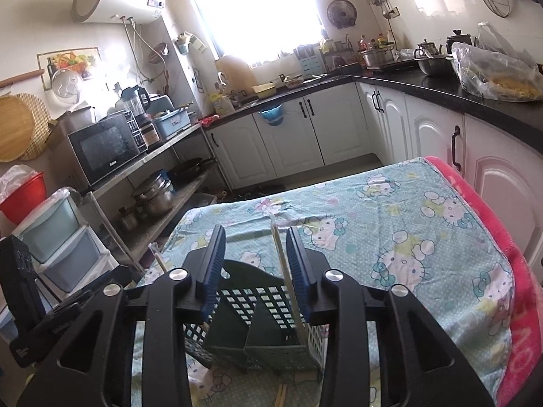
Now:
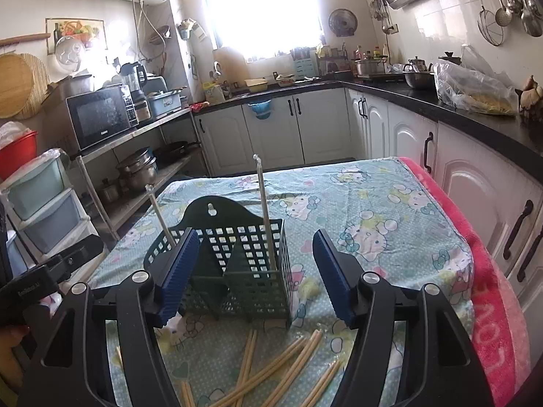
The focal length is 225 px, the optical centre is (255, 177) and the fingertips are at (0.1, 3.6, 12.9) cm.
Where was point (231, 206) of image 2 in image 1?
[245, 269]
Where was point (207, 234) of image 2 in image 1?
[224, 294]
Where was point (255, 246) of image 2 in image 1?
[279, 304]
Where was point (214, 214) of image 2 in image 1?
[228, 277]
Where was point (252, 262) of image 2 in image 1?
[277, 317]
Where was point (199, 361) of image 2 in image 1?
out of view
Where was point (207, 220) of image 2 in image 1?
[221, 282]
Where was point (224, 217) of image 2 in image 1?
[240, 280]
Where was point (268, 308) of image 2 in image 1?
[297, 366]
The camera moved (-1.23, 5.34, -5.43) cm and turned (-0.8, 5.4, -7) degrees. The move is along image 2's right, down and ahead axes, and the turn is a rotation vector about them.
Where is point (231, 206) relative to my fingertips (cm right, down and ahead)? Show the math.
Same point in image 1: (245, 269)
Lens distortion: too large to triangulate
Estimated depth: about 27.0 cm
Right of the camera = (x - centre x) * depth / focal length = (231 - 255) * 27.0 / 225 = -2.9 cm
Down from the camera = (y - centre y) * depth / focal length = (206 - 177) * 27.0 / 225 = 3.5 cm
Offset = (right, down, depth) - fingertips = (-2.9, 3.5, 27.0) - (0.1, 3.6, 12.9) = (-3.0, -0.1, 14.1) cm
Would closing now pinch that exact spot? no
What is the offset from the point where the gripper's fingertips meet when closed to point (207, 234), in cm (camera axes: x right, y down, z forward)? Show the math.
Same point in image 1: (224, 294)
Lens distortion: too large to triangulate
Estimated depth: about 29.5 cm
Right of the camera: about -6.5 cm
Down from the camera: about 7.8 cm
Offset = (right, down, depth) - fingertips = (-6.5, 7.8, 29.5) - (0.1, 3.6, 12.9) = (-6.6, 4.2, 16.6) cm
Would closing now pinch that exact spot? no
